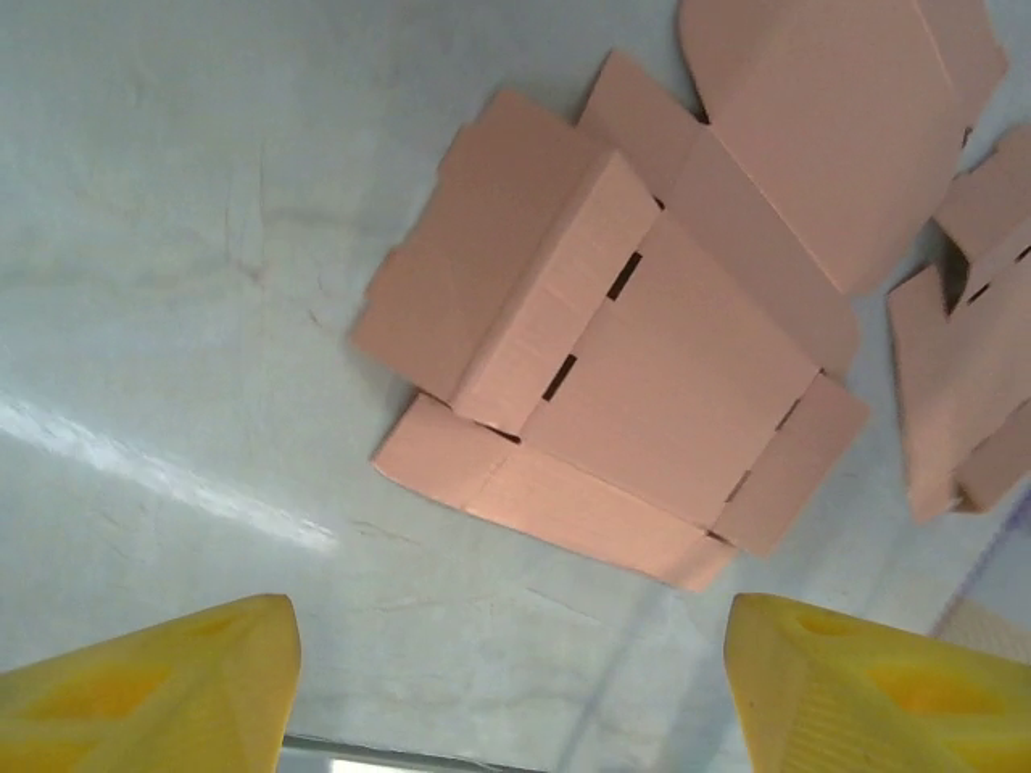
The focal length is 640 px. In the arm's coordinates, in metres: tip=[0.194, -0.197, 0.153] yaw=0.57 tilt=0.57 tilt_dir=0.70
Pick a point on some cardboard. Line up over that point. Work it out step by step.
Cardboard: at (960, 358)
Going straight down, the gripper lands at: (277, 365)
Gap right in the image ~ 0.419 m
Gap up in the image ~ -0.069 m
Image right, in the arm's axes = (cos(yaw), sin(yaw)) = (cos(0.57), sin(0.57)) = (0.842, 0.540)
Image up, in the arm's axes = (-sin(yaw), cos(yaw)) = (-0.540, 0.842)
Move = gap right * image right + gap up * image up = 0.419 * (0.842, 0.540) + (-0.069) * (-0.540, 0.842) = (0.390, 0.168) m
New position = tip + move = (0.194, -0.197) + (0.390, 0.168) = (0.584, -0.029) m
Distance to move = sqrt(0.390**2 + 0.168**2) = 0.425 m
Lined up before the move (within 0.02 m)? 0.425 >= 0.02, so no
